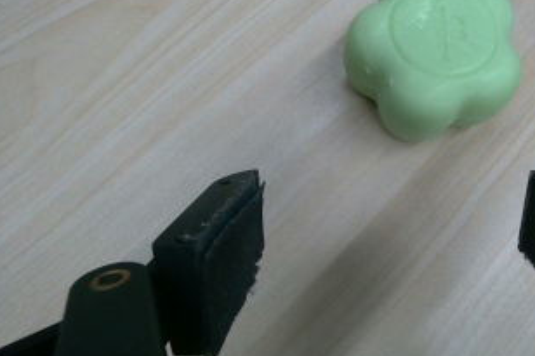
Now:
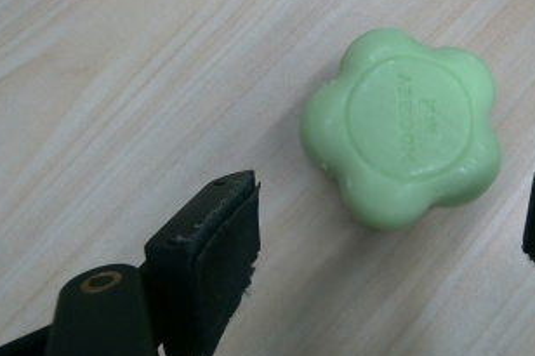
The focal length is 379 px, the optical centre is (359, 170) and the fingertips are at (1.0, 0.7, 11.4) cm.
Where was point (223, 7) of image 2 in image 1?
out of view
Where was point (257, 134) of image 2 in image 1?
[301, 66]
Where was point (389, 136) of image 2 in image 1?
[427, 42]
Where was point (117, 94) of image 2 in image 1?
[177, 28]
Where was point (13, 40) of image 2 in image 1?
out of view
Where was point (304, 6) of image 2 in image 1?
out of view
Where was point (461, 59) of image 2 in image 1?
out of view
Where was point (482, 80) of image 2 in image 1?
[503, 6]
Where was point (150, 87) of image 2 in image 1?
[206, 24]
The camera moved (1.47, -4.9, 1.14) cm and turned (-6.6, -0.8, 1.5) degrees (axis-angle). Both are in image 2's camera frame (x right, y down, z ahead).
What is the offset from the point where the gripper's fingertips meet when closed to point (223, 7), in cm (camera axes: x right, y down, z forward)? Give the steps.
Match in image 1: out of view, so can't triangulate
Estimated depth ≈ 15.2 cm
Right of the camera = (x - centre x) · depth / focal length = (223 - 359) · 15.2 / 379 = -5.5 cm
Down from the camera = (y - centre y) · depth / focal length = (7 - 170) · 15.2 / 379 = -6.5 cm
From the fingertips = (right, down, depth) - fingertips = (-5.5, -6.5, 15.2) - (1.0, 0.7, 11.4) = (-6.5, -7.2, 3.8) cm
Between the fingers? no
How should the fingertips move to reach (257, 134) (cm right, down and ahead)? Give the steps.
Match in image 1: (301, 66)
Lens distortion: small
With the camera's turn undone = (301, 66) rotated by (6.6, 0.8, -1.5) degrees = (301, 19)
Parallax in y = 19 - 134 = -115 px
Pixels from centre = 19 - 170 = -151 px
Depth = (focal length · move down - pixels from centre · move ahead) / parallax = (379 · (-4.9) - (-151) · 1.14) / (-115) = (-1857.1 - (-172.14)) / (-115) = -1684.96 / (-115) = 14.7 cm
Right of the camera = (x - centre x) · depth / focal length = (257 - 359) · 14.7 / 379 = -4.0 cm
Down from the camera = (y - centre y) · depth / focal length = (134 - 170) · 14.7 / 379 = -1.4 cm
From the fingertips = (right, down, depth) - fingertips = (-4.0, -1.4, 14.7) - (1.0, 0.7, 11.4) = (-5.0, -2.1, 3.3) cm
Between the fingers? no
